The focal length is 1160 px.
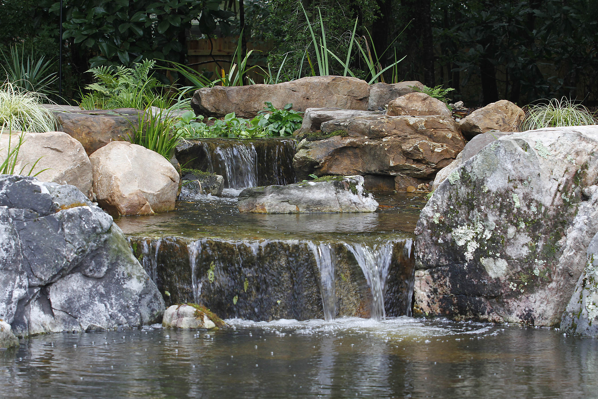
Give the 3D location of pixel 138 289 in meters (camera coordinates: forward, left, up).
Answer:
(8.57, 1.19, -0.67)

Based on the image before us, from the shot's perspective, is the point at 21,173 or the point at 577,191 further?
the point at 21,173

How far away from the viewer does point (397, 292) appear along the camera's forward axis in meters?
9.30

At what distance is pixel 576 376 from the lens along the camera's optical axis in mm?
5961

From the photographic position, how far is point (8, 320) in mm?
7715

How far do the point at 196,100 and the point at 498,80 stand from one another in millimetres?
14503

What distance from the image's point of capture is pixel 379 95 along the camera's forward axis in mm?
21547

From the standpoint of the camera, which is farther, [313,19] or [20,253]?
[313,19]

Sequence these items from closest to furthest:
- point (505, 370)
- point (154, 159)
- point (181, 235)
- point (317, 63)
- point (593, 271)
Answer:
point (505, 370) → point (593, 271) → point (181, 235) → point (154, 159) → point (317, 63)

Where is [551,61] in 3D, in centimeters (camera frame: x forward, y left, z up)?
(3400, -741, 405)

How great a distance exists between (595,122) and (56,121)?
792cm

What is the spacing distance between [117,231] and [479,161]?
2852 mm

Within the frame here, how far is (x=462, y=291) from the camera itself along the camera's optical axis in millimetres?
8883

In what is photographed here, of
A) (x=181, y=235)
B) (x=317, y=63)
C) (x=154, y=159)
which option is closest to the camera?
(x=181, y=235)

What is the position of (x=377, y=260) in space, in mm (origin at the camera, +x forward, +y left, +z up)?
(9078, -615, -474)

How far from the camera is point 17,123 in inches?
505

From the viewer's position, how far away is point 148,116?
16062 mm

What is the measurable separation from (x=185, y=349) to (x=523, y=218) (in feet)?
9.94

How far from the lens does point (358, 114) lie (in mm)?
18047

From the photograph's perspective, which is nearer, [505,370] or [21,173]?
[505,370]

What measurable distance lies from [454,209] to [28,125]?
19.4 feet

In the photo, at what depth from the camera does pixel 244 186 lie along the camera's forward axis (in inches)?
667

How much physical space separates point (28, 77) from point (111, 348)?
16069 mm
